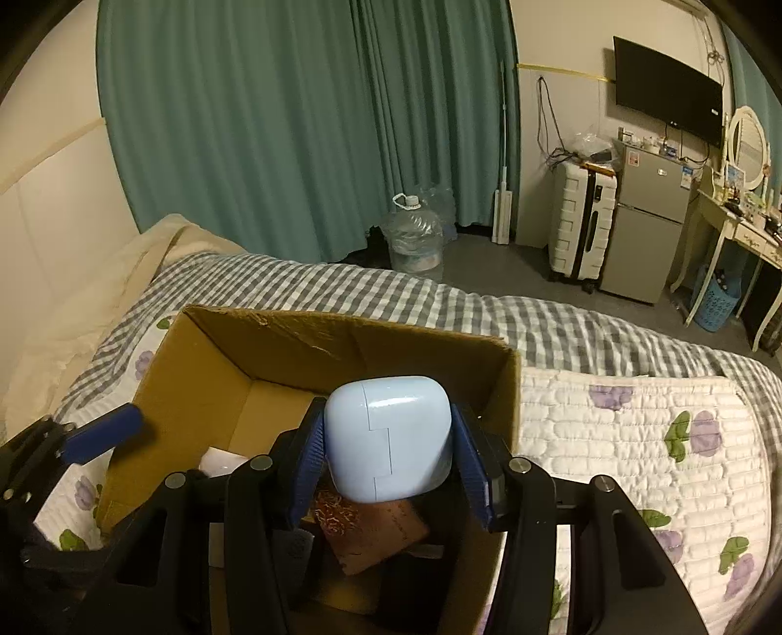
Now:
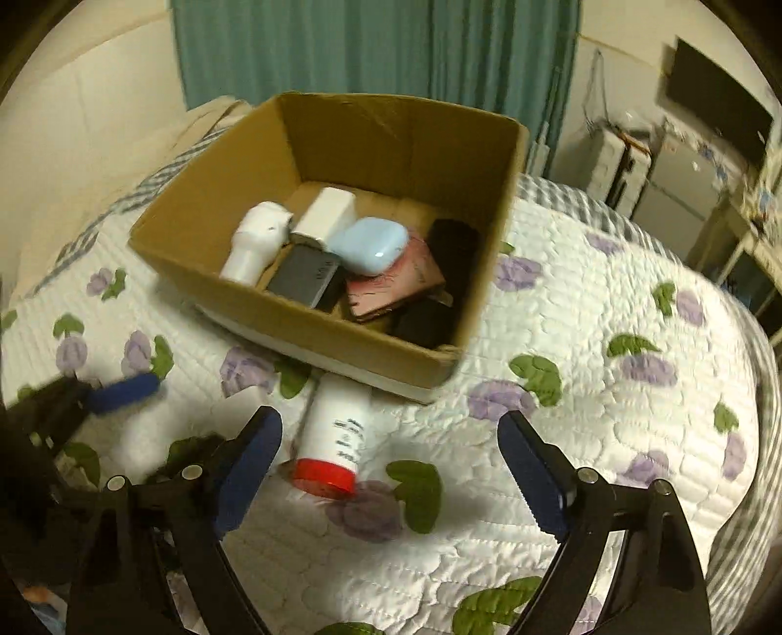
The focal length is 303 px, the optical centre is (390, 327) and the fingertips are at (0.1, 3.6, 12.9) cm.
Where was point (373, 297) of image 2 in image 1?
[358, 557]
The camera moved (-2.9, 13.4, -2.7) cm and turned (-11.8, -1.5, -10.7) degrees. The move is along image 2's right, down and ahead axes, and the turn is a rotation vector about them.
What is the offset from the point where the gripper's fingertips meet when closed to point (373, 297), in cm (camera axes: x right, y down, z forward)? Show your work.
In image 1: (358, 557)
Lens distortion: too large to triangulate
Depth ~ 20.8 cm
Right of the camera = (x - centre x) * depth / focal length = (373 - 390) * 20.8 / 303 = -1.2 cm
Down from the camera = (y - centre y) * depth / focal length = (297 - 327) * 20.8 / 303 = -2.1 cm
From the fingertips = (right, down, depth) - fingertips = (-1.2, -2.1, 20.8) - (0.1, 3.6, 12.9) = (-1.3, -5.7, 7.9) cm
If I closed now, would that point be between the fingertips? no
